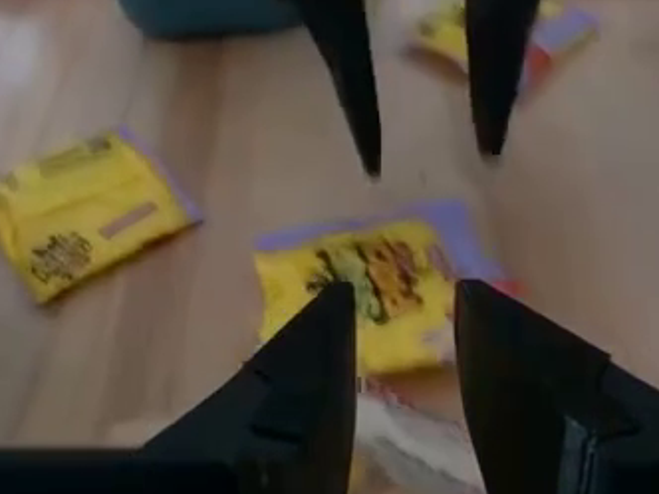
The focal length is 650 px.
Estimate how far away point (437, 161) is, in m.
0.272
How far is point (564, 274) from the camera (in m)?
0.224
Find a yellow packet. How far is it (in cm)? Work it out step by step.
Position in the image: (84, 205)
Edge pixels: (2, 250), (160, 166)
Size in the image = sqrt((160 - 2)^2 + (250 - 166)^2) = 179 px
True size ≈ 7.1 cm
Distance = focal length * true size / size in the image = 650 * 7.1 / 179 = 25.8 cm
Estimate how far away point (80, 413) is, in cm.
20.8
